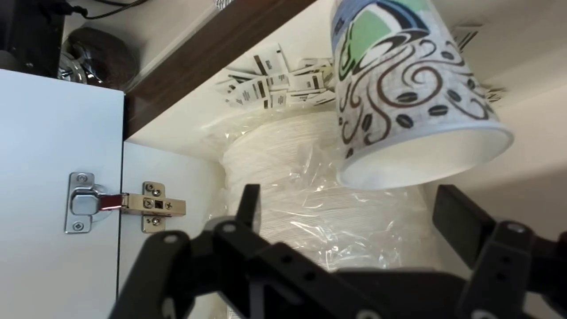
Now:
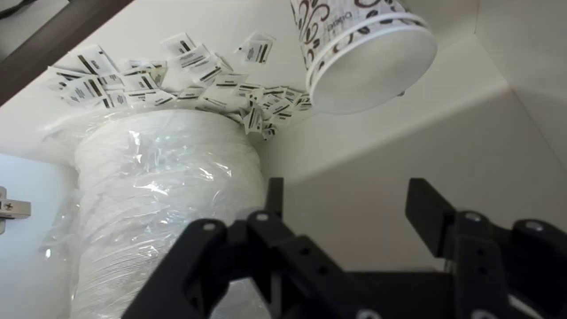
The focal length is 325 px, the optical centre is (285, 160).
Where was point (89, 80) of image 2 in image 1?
[258, 82]
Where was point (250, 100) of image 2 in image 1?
hidden
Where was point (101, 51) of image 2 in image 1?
[279, 50]
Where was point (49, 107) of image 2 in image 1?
[212, 109]
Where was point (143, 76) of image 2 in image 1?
[315, 75]
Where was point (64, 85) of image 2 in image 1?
[233, 88]
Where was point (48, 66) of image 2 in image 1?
[221, 68]
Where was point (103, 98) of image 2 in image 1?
[265, 99]
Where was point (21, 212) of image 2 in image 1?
[178, 211]
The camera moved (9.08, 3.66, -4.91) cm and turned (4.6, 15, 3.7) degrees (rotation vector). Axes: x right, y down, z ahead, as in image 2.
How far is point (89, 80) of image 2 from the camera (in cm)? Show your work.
In image 1: (258, 82)
Lens distortion: small
Without the rotation = (258, 82) rotated by (-4.6, -15, -3.7) degrees = (165, 110)
Parallax in x = 165 - 89 = 76 px
Pixels from centre = 165 - 285 = -120 px
Depth = (focal length × move right - pixels from centre × move ahead) / parallax = (325 × 9.08 - (-120) × (-4.91)) / 76 = (2951 - 589.2) / 76 = 2361.8 / 76 = 31.1 cm
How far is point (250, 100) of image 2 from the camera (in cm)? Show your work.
In image 1: hidden, so can't triangulate
Estimated depth ≈ 42.5 cm
